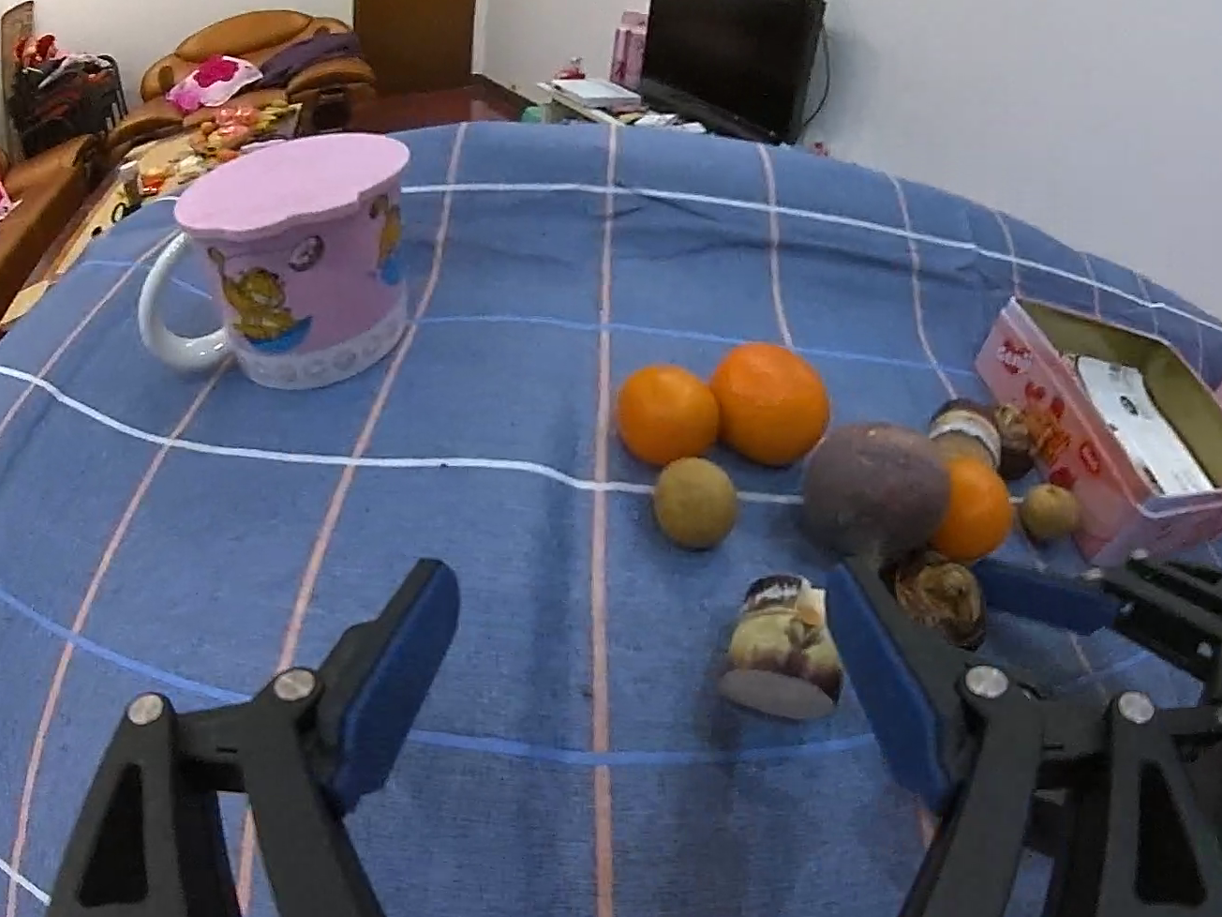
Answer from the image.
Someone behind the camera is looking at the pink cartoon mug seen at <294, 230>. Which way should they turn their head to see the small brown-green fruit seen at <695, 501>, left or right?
Right

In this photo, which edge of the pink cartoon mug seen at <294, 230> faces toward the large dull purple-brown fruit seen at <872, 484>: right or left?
Right

